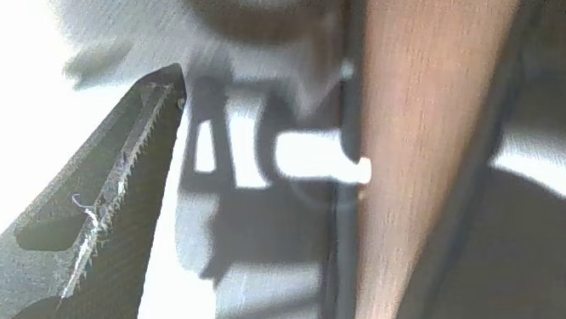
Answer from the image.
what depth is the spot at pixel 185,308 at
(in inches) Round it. 8 inches
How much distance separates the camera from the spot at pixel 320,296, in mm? 186 millimetres
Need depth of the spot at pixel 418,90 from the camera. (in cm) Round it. 16 centimetres
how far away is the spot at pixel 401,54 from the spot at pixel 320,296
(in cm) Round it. 8 centimetres
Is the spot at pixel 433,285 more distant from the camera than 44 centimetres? No
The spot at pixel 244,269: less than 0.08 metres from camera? No
